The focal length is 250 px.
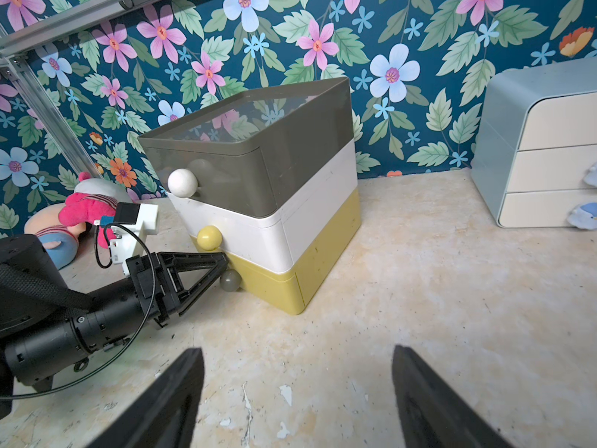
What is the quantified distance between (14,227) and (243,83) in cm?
66.4

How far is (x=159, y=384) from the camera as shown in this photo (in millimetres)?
72

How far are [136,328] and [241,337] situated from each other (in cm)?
11.7

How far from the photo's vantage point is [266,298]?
33.5 cm

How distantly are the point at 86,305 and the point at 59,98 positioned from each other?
0.685m

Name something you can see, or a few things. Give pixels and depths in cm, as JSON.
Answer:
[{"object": "drawer", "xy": [261, 171], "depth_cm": 21.4}, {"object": "pale blue-and-white two-drawer cabinet", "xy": [560, 148], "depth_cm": 29.5}]

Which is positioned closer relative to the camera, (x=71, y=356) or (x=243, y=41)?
(x=71, y=356)

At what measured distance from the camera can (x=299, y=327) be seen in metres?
0.308

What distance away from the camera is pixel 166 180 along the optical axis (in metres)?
0.299

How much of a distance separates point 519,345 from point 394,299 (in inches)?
4.55

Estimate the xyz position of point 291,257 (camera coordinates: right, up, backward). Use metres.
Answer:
(-0.007, -0.033, -0.273)

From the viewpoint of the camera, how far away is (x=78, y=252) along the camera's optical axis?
1.849 ft

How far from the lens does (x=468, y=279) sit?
315 millimetres

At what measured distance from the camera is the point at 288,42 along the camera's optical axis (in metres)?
0.465

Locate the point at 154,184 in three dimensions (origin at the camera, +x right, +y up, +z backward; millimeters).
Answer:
(-419, 108, -715)

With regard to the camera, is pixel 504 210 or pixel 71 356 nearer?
pixel 71 356

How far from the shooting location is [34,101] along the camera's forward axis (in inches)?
23.73
